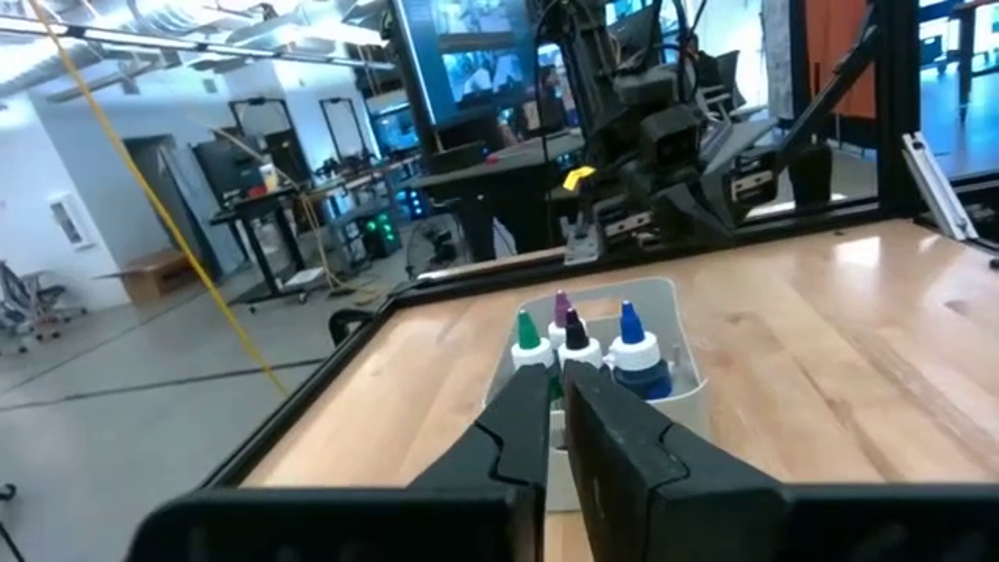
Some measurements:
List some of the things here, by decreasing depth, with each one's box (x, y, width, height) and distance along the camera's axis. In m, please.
cardboard box: [105, 248, 92, 56]; 5.586 m
office chair: [0, 261, 86, 79]; 5.284 m
black standing desk: [211, 187, 114, 125]; 4.191 m
black computer monitor: [443, 50, 85, 61]; 1.448 m
large display screen: [396, 0, 138, 126]; 1.428 m
black standing desk: [404, 133, 180, 129]; 1.210 m
gray plastic bin: [485, 278, 225, 234]; 0.465 m

